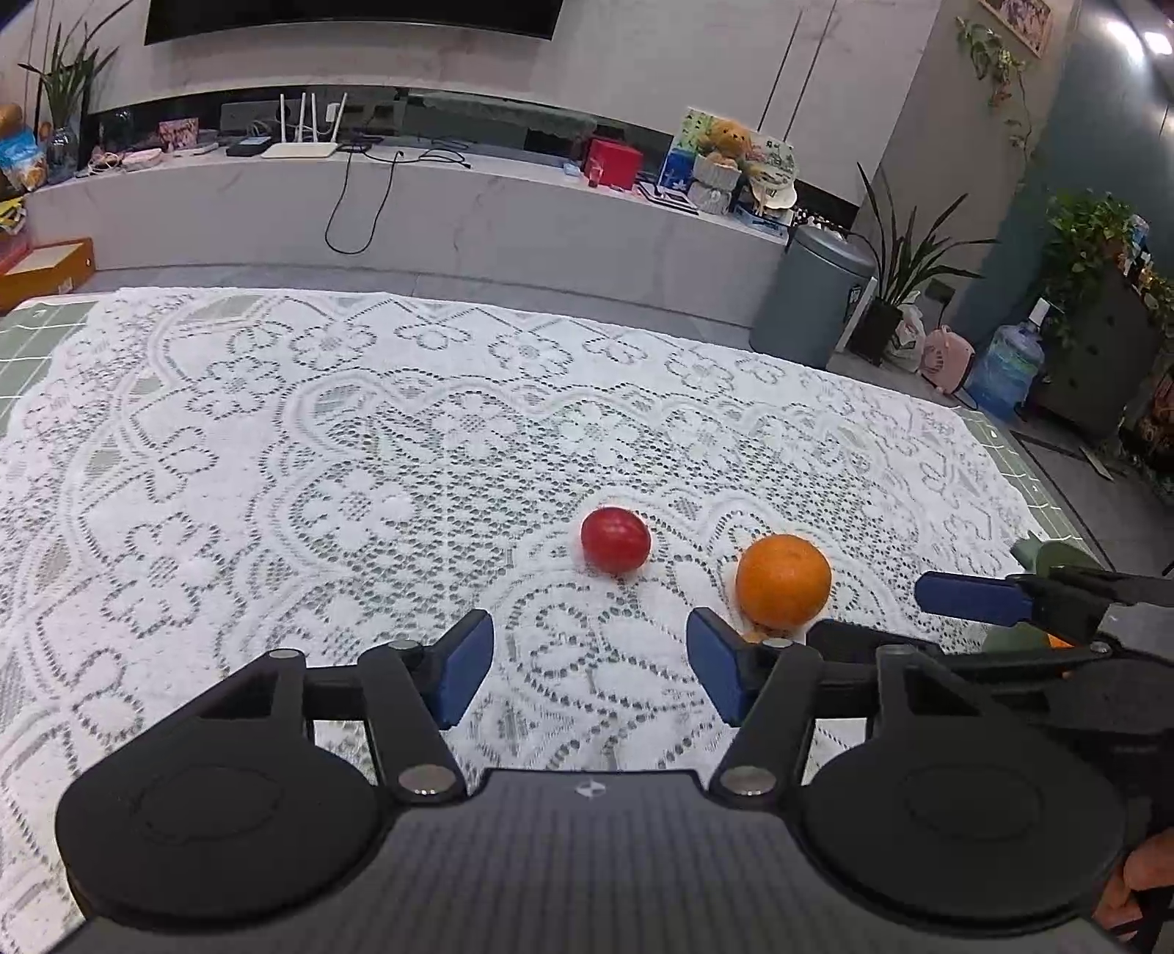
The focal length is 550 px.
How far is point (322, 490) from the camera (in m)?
0.245
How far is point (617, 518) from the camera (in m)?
0.248
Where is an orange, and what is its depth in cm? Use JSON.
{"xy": [784, 577], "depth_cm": 23.6}
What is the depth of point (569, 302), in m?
1.430
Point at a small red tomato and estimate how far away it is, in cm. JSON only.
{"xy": [617, 541], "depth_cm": 24.4}
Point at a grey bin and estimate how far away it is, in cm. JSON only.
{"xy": [821, 279], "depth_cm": 130.3}
